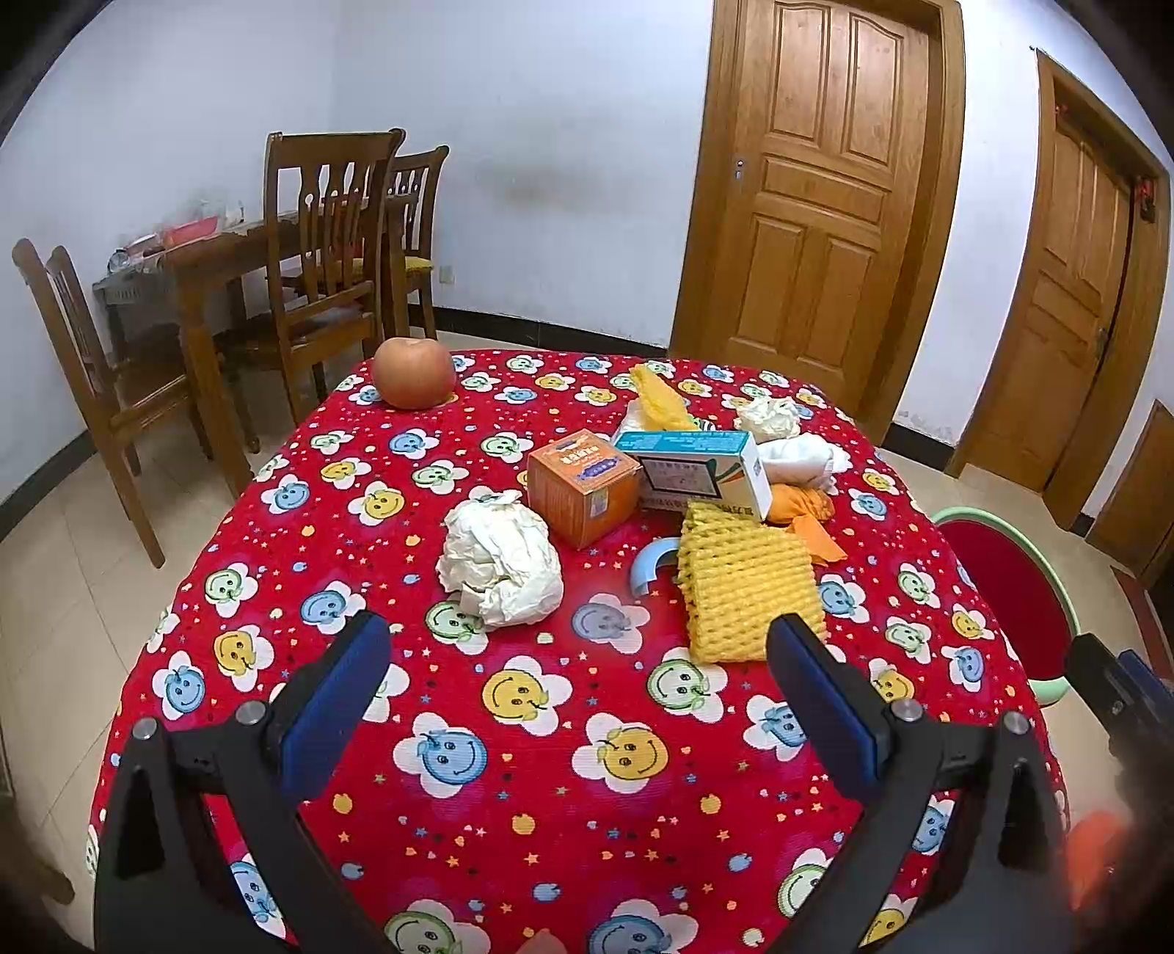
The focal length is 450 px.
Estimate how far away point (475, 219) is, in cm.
172.9
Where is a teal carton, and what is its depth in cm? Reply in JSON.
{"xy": [687, 465], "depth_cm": 23.5}
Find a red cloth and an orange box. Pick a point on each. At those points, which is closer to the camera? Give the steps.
Red cloth: pixel (682, 853), depth ~ 12.5 cm
Orange box: pixel (585, 485), depth ~ 23.4 cm
Compare the depths: 12.5 < 23.4
Closer to the camera: red cloth
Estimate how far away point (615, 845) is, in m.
0.128
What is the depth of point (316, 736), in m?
0.063
